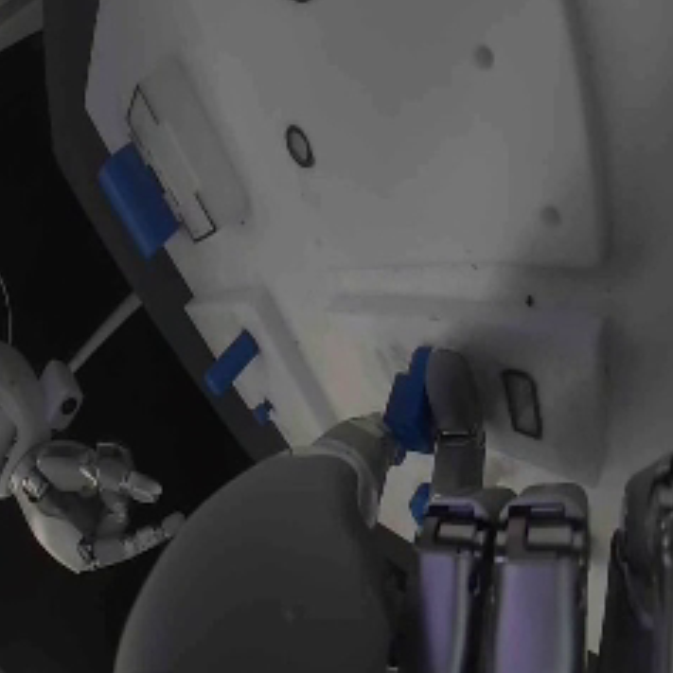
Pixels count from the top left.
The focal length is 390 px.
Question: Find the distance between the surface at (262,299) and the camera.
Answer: It's roughly 0.233 m from the lens.

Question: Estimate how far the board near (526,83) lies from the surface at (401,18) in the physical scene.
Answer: 0.031 m or so.

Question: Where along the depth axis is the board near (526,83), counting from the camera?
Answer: 0.068 m from the camera.

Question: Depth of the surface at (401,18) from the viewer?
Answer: The surface at (401,18) sits about 0.080 m away.

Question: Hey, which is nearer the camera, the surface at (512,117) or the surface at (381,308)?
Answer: The nearer one is the surface at (512,117).

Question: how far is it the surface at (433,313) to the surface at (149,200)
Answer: About 0.210 m, straight-line.

